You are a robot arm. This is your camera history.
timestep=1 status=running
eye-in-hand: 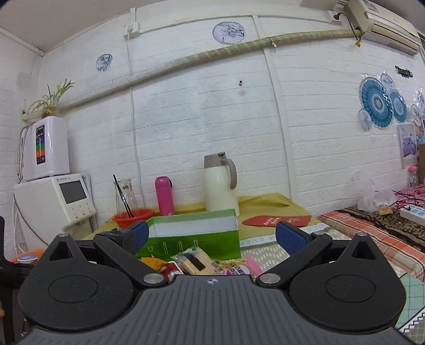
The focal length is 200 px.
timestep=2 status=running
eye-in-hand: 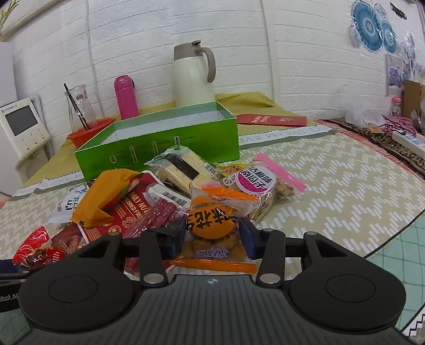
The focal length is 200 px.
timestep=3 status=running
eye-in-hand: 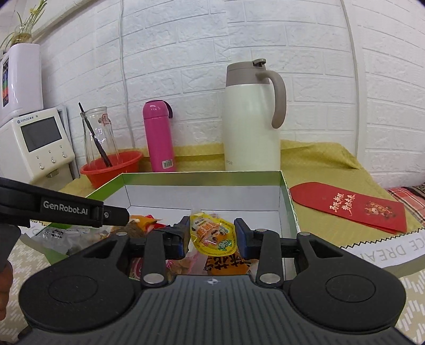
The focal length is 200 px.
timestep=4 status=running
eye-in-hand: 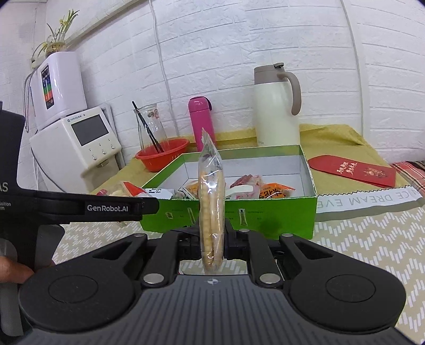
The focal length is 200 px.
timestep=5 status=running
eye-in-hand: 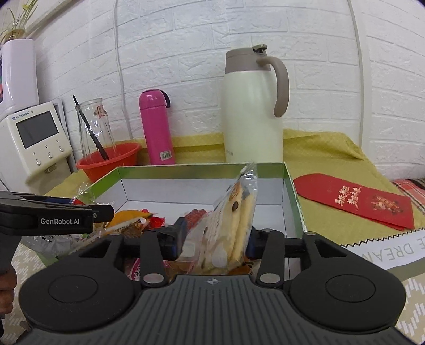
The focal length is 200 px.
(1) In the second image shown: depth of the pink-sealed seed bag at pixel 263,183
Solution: That's 7.7 inches.
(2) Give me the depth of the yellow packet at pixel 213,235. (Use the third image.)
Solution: Looks like 5.1 inches.
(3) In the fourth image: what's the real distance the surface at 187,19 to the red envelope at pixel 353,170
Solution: Around 27.0 inches, point to point.
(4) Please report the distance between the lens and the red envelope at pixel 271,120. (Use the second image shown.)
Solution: Approximately 20.2 inches.
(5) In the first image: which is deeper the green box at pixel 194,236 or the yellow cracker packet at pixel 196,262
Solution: The green box is the more distant one.
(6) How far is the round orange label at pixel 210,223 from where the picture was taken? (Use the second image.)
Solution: It's roughly 5.1 inches from the lens.
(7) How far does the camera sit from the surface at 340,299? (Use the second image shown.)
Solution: Maybe 1.5 inches.
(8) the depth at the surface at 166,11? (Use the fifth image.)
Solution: It's about 15.5 inches away.
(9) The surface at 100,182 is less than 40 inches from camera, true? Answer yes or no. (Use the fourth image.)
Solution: Yes.
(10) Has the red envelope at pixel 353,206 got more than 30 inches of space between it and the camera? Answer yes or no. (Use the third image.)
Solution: No.
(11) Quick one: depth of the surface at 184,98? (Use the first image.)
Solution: Looks like 33.9 inches.
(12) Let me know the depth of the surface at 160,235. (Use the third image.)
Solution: The surface at 160,235 sits about 3.4 inches away.
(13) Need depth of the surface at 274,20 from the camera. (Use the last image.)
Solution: The camera is 14.5 inches from the surface at 274,20.
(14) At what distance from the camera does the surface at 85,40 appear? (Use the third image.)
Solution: It's 18.7 inches away.
